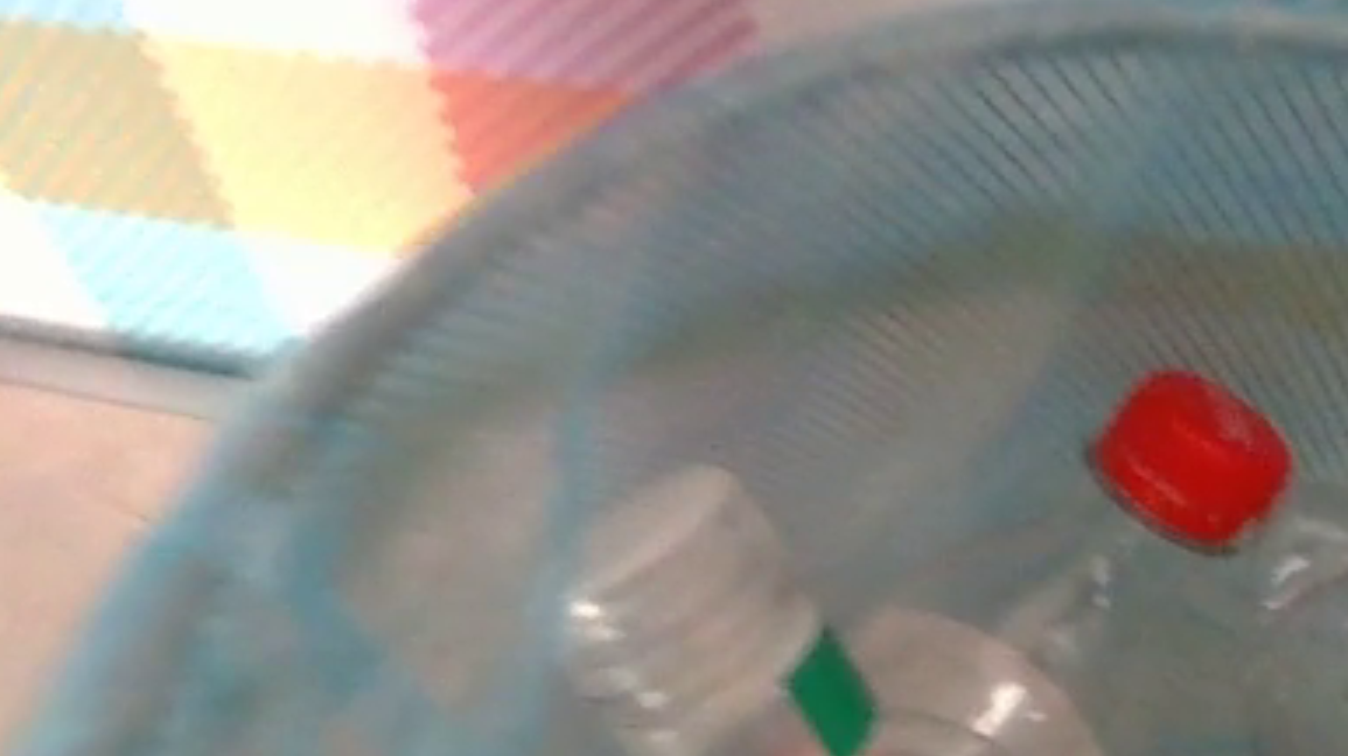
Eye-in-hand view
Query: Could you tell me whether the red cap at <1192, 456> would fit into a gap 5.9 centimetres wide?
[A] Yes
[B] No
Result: [A] Yes
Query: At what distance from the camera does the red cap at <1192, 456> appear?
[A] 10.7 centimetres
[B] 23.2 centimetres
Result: [B] 23.2 centimetres
